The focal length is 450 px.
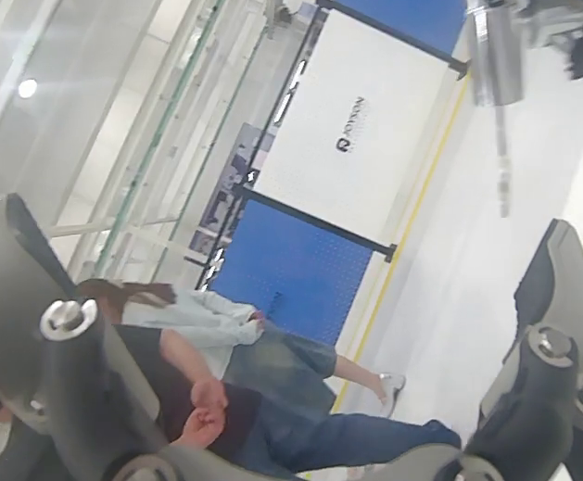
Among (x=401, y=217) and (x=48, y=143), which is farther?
(x=48, y=143)

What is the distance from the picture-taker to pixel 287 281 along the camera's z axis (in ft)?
10.112

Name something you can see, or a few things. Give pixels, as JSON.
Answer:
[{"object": "key", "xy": [494, 51]}]

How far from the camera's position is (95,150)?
5675mm

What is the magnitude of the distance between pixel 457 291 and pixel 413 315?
1.369 feet

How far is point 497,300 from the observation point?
1743 mm

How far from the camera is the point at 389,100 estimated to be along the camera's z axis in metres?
3.056

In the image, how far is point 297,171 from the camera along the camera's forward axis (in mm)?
3038

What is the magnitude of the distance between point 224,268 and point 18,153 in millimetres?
3142

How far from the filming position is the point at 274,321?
3094 millimetres

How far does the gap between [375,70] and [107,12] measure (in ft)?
11.706

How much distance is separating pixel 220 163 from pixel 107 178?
4.695ft

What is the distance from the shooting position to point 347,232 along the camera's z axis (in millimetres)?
3096

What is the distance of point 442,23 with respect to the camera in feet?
9.963

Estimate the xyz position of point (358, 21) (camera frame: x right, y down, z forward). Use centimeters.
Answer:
(46.8, -154.0, 298.5)

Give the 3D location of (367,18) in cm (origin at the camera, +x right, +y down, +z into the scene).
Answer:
(53.5, -157.0, 298.5)

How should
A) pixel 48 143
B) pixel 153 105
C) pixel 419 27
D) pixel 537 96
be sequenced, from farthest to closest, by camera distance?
pixel 153 105, pixel 48 143, pixel 419 27, pixel 537 96

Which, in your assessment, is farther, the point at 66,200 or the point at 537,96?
the point at 66,200
